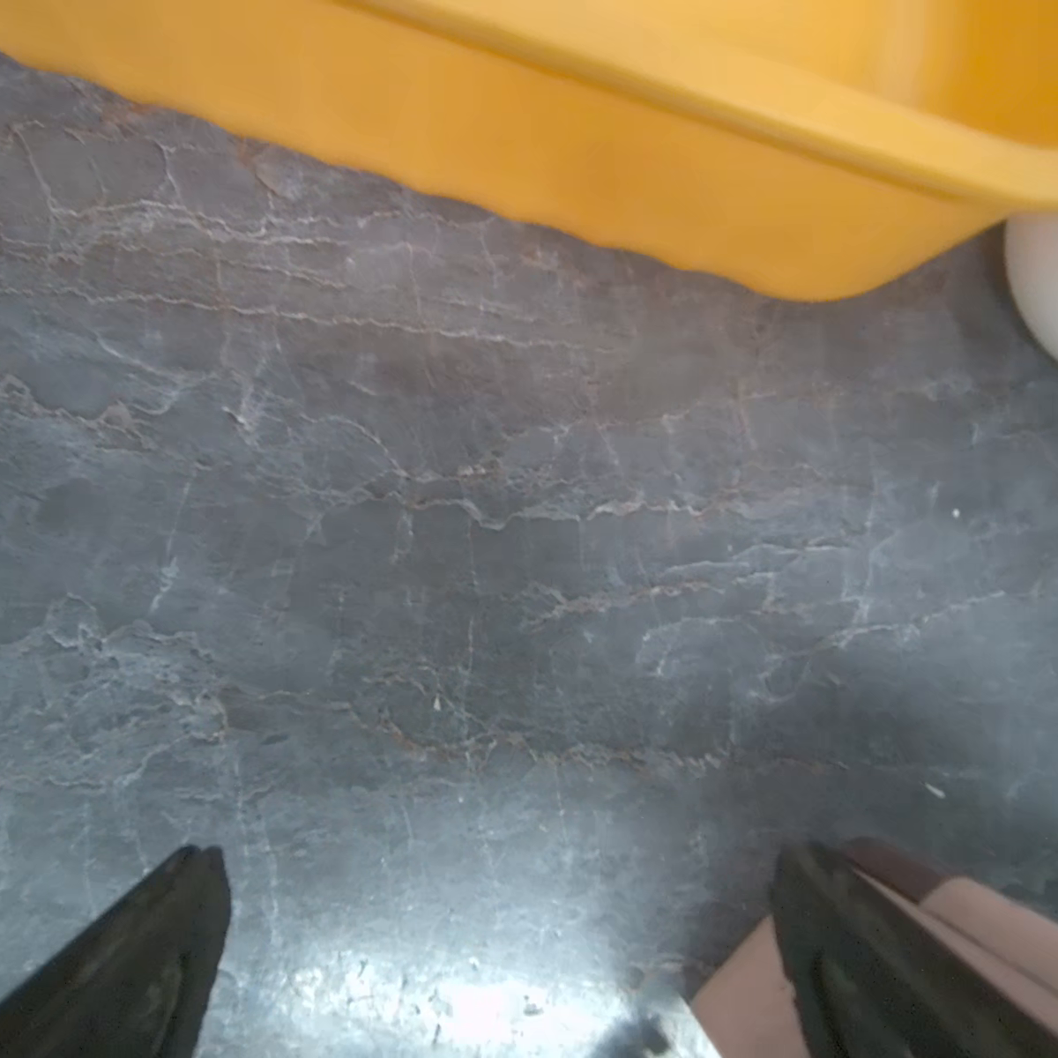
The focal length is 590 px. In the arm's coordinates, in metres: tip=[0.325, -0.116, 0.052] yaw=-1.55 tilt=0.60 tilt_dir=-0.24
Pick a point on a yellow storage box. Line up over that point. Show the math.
Yellow storage box: at (786, 145)
Going straight down, the gripper lands at: (462, 780)
Error right in the image ~ 0.043 m
Error up in the image ~ 0.107 m
Image right, in the arm's axes = (cos(yaw), sin(yaw)) = (cos(-1.55), sin(-1.55)) = (0.021, -1.000)
Image up, in the arm's axes = (-sin(yaw), cos(yaw)) = (1.000, 0.021)
Move = error right * image right + error up * image up = 0.043 * (0.021, -1.000) + 0.107 * (1.000, 0.021) = (0.108, -0.041) m
Goal = tip + move = (0.325, -0.116) + (0.108, -0.041) = (0.433, -0.157) m
Length of the move = sqrt(0.108**2 + (-0.041)**2) = 0.116 m
Lined up before moving (within 0.02 m)? 0.116 >= 0.02, so no
